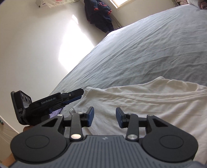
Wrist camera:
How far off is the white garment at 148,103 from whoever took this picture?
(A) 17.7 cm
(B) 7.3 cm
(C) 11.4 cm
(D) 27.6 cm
(A) 17.7 cm
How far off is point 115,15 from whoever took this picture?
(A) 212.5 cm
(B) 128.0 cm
(A) 212.5 cm
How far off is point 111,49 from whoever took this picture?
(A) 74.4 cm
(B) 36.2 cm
(A) 74.4 cm
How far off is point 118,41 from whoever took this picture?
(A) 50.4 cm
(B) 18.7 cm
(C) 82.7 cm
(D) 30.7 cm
(C) 82.7 cm
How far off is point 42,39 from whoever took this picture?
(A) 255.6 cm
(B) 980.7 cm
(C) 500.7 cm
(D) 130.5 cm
(D) 130.5 cm
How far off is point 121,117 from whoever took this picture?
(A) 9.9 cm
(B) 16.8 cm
(A) 9.9 cm
